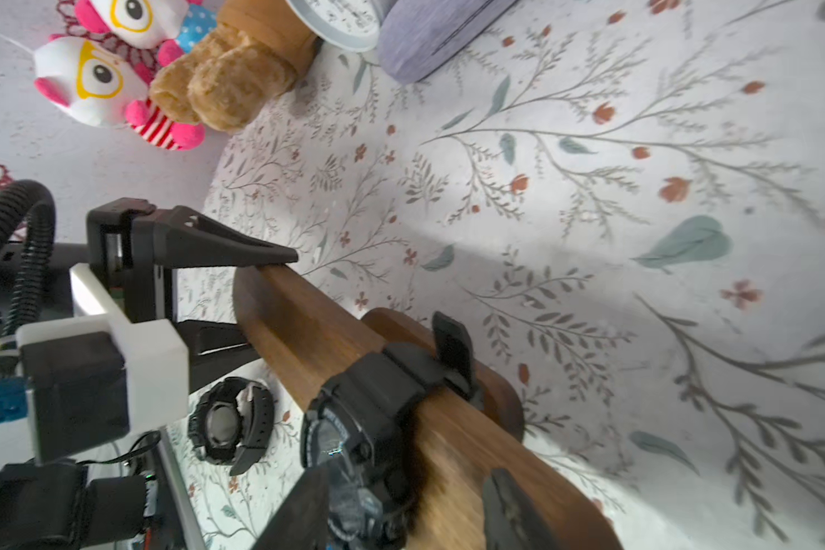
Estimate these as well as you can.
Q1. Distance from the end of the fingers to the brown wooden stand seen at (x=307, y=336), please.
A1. 9.8 centimeters.

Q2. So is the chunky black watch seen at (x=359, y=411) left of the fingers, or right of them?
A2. Left.

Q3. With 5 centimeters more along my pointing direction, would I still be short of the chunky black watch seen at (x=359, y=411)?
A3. No.

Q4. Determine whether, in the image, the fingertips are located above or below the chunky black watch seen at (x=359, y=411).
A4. Below.

